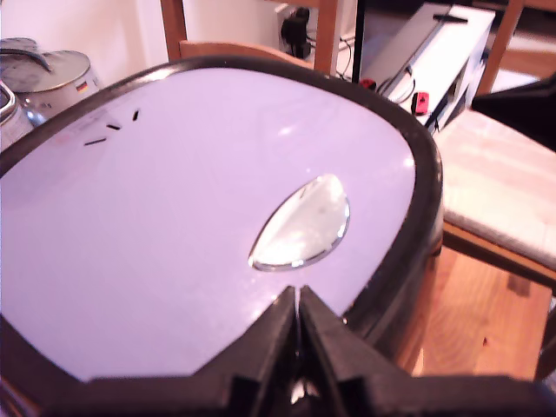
how much behind point (269, 367) is point (300, 307)
[millimeters] Answer in JSON. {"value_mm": 32}
What's the range from the camera to point (267, 329), in millimeters? Answer in JSON. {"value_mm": 99}
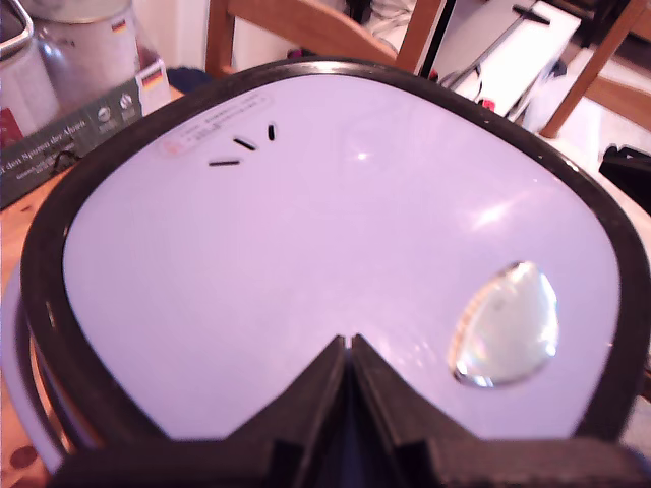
how much behind the green carton at (70, 132) is point (331, 19)
[millimeters] Answer in JSON. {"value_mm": 193}
What's the range from the camera to point (397, 463), in millimeters? Answer in JSON. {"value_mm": 72}
